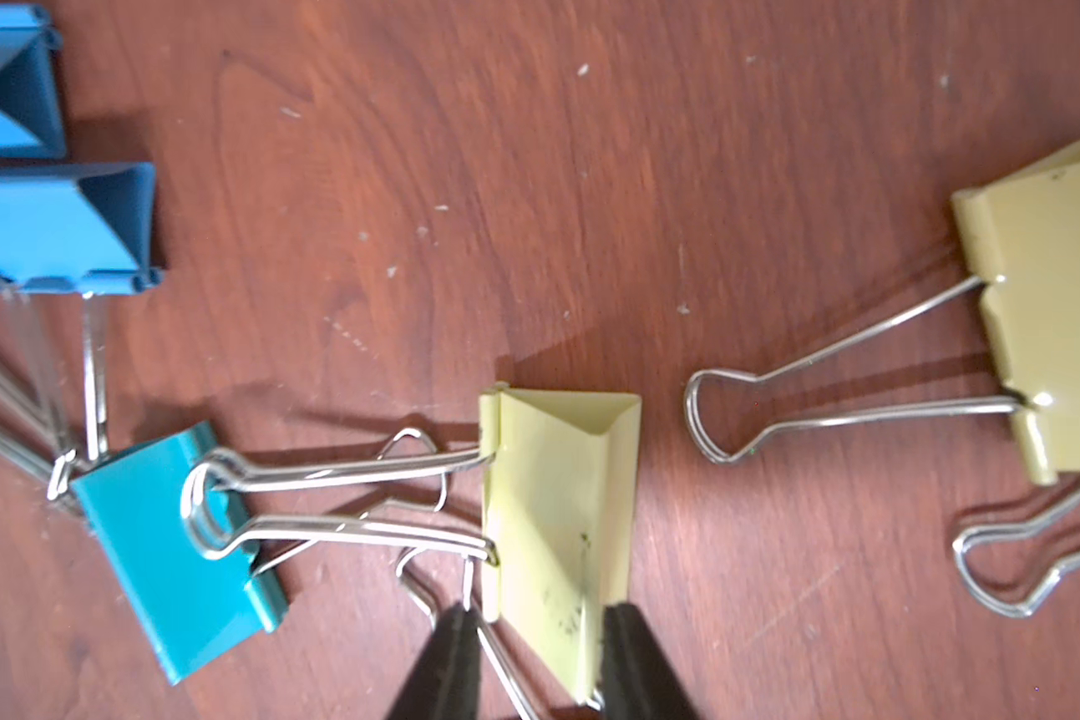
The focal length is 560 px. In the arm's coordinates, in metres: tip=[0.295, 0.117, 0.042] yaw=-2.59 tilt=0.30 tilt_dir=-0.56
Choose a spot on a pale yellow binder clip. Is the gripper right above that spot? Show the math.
Pale yellow binder clip: at (551, 453)
Where the gripper would land: (560, 587)
Gap right in the image ≈ -0.003 m
Gap up in the image ≈ 0.023 m
Image right, in the arm's axes = (cos(yaw), sin(yaw)) = (cos(-2.59), sin(-2.59)) = (-0.852, -0.524)
Image up, in the arm's axes = (-sin(yaw), cos(yaw)) = (0.524, -0.852)
Move = gap right · image right + gap up · image up = -0.003 · (-0.852, -0.524) + 0.023 · (0.524, -0.852) = (0.015, -0.018) m
New position = tip + move = (0.295, 0.117) + (0.015, -0.018) = (0.310, 0.099) m
Distance to move = √(0.015² + (-0.018)²) = 0.023 m
Lined up (within 0.02 m)? 0.023 ≥ 0.02, so no
